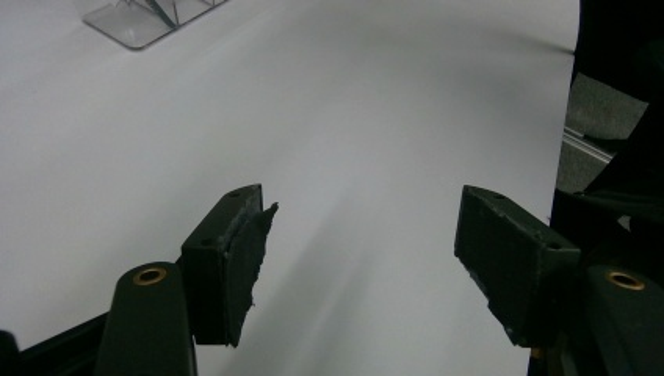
Give the depth of point 274,166 relative to the camera. Give it in inches. No need to be exact.

I'd say 9 inches.

Point 541,49 and point 580,321: distance, in inches? No need to be exact.

Just about 15 inches.

depth from camera for point 238,202
Give it in inches. No need to be exact.

It's roughly 4 inches from the lens.

Work out how far point 500,270 is from the camera's viewpoint. Give it in inches. No need to be exact.

Point 500,270 sits about 3 inches away.

How far from the camera would you say point 624,199 is, in inches? No need to be exact.

I'd say 14 inches.

1 inch — is point 580,321 closer than that to the camera?

no

